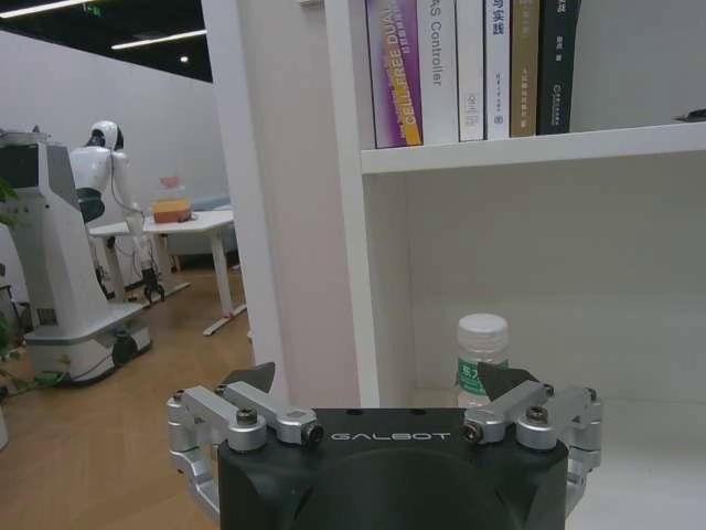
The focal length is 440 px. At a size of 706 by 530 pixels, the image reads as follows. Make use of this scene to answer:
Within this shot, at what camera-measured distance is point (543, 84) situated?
33.9 cm

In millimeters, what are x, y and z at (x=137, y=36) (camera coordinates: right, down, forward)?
(-2627, -2865, 5213)

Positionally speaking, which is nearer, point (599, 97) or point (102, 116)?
point (599, 97)

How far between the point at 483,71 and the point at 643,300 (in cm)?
37.4

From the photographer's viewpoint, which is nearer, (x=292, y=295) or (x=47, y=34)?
(x=292, y=295)

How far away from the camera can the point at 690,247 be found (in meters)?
0.507

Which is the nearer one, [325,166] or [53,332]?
[325,166]

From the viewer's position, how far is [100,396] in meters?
2.188

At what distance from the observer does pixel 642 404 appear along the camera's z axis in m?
0.558

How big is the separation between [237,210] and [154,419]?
1691 mm

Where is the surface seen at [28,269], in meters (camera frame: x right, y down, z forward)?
(-1.644, -0.014, 2.171)

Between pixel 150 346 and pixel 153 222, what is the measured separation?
89.4 cm

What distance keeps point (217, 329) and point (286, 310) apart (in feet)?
7.869

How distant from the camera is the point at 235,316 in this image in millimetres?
3101

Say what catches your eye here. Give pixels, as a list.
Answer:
- white-capped bottle [482, 353]

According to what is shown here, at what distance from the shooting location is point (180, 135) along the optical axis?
452.2cm

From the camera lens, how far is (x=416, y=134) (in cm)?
38.0

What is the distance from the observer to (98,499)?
4.956 feet
